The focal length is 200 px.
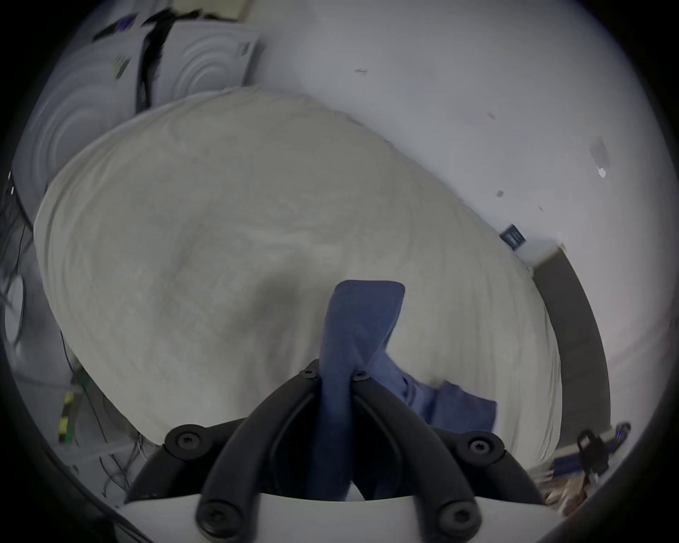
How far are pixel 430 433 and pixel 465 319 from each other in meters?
0.411

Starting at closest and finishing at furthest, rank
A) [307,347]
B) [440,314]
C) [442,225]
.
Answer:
[307,347], [440,314], [442,225]

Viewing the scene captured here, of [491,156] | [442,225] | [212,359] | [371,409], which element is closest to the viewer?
[371,409]

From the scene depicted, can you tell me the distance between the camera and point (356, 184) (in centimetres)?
44.5

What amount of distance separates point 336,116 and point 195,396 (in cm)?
107.4

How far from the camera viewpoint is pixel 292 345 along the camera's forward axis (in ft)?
0.709

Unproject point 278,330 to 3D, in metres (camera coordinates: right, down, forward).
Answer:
(-0.070, 0.067, 0.218)

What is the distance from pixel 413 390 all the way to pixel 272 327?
7.77 inches

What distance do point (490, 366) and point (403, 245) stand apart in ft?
1.137

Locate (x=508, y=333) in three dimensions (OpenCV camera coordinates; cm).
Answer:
(49.5, 17.8, 43.7)

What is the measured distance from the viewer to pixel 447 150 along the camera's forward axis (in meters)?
0.810

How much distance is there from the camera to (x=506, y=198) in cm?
83.5

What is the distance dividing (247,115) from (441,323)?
74.9 centimetres

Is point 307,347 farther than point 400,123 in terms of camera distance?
No

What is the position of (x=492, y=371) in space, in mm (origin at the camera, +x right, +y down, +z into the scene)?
(349, 225, 337)

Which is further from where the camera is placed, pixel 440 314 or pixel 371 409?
pixel 440 314

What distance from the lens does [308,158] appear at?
0.426m

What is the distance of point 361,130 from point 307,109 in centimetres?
26.4

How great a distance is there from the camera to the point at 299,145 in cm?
44.7

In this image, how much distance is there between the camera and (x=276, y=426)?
52mm

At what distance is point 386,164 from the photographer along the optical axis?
627mm

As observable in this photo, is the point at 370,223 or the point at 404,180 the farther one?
the point at 404,180

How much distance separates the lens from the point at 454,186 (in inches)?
36.57
